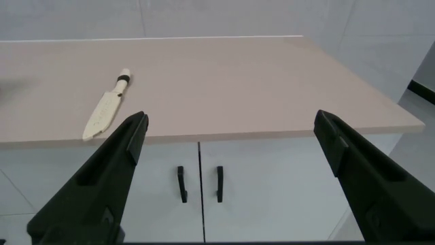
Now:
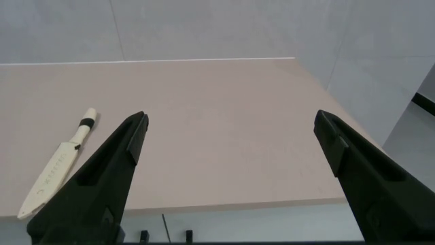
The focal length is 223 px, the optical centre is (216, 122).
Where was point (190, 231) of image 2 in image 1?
[221, 167]
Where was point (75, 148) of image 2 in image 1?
[118, 95]
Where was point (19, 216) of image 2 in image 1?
[83, 138]
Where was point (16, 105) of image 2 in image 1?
[56, 69]
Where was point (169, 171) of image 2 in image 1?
[204, 111]
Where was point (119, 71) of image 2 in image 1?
[144, 44]
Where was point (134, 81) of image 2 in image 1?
[159, 51]
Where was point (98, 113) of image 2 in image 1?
[132, 74]
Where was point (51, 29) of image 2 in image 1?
[80, 9]
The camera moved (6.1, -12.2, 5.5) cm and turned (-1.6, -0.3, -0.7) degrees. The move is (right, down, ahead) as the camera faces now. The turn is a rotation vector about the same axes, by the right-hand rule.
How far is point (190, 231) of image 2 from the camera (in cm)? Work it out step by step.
In image 1: (221, 167)
Lens distortion: small
With the camera's turn undone = (221, 167) rotated by (1.6, 0.3, 0.7) degrees = (222, 161)
Disparity in y = 161 - 231 = -70 px
Pixels from centre = 161 - 122 = 39 px
Depth = (focal length · move down - pixels from centre · move ahead) / disparity = (223 · (-12.2) - 39 · 5.5) / (-70) = (-2720.6 - 214.5) / (-70) = -2935.1 / (-70) = 41.9 cm
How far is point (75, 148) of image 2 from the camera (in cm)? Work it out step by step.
In image 1: (118, 95)
Lens distortion: small
With the camera's turn undone = (118, 95) rotated by (1.6, 0.3, 0.7) degrees = (119, 88)
Disparity in y = 88 - 148 = -60 px
Pixels from centre = 88 - 122 = -34 px
Depth = (focal length · move down - pixels from centre · move ahead) / disparity = (223 · (-12.2) - (-34) · 5.5) / (-60) = (-2720.6 - (-187)) / (-60) = -2533.6 / (-60) = 42.2 cm
